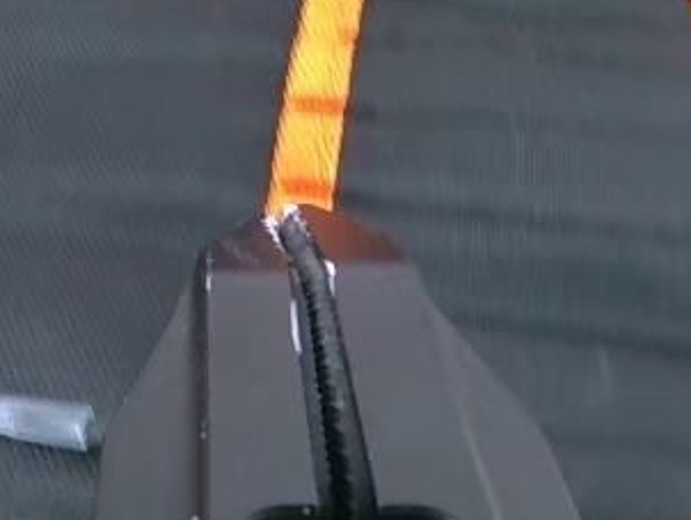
pixel (445, 124) distance from viewpoint:
15 centimeters
camera range to pixel (557, 131):
14 centimeters
depth reading for pixel (664, 328):
13 centimeters
straight-line distance pixel (664, 328) to pixel (26, 468):
9 centimeters
camera-to-pixel (682, 385) distance:
12 centimeters
pixel (40, 269) depth:
13 centimeters
estimated depth of pixel (561, 365):
13 centimeters
